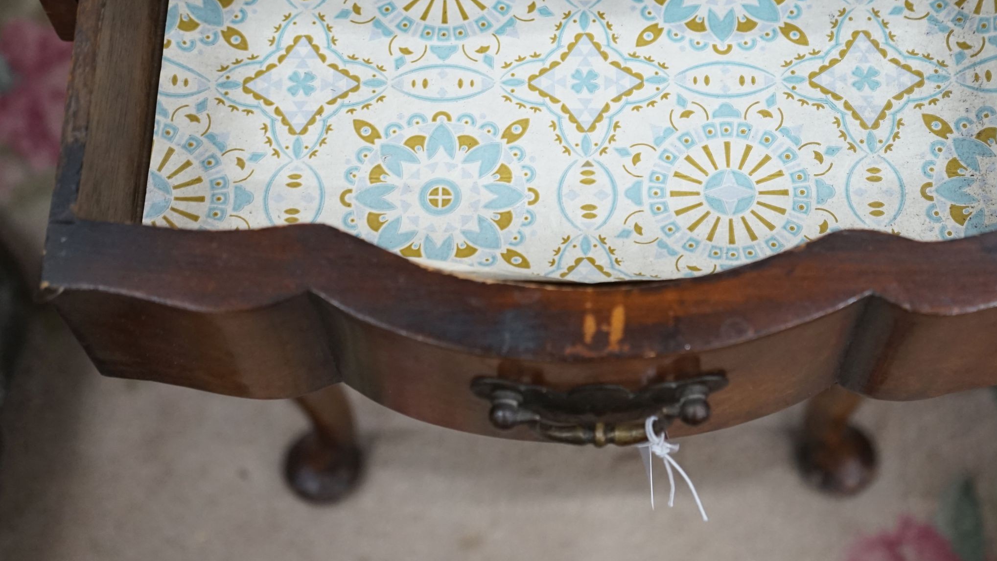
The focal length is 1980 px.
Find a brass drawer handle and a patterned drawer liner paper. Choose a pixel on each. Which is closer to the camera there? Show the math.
Brass drawer handle: at (595, 409), depth ≈ 63.6 cm
Patterned drawer liner paper: at (587, 52), depth ≈ 72.7 cm
Compare the depths: 63.6 < 72.7
Closer: brass drawer handle
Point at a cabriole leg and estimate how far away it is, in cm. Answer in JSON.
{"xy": [325, 448], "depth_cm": 95.3}
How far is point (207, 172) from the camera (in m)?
0.69
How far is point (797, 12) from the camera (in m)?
0.73
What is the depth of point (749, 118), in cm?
71.4
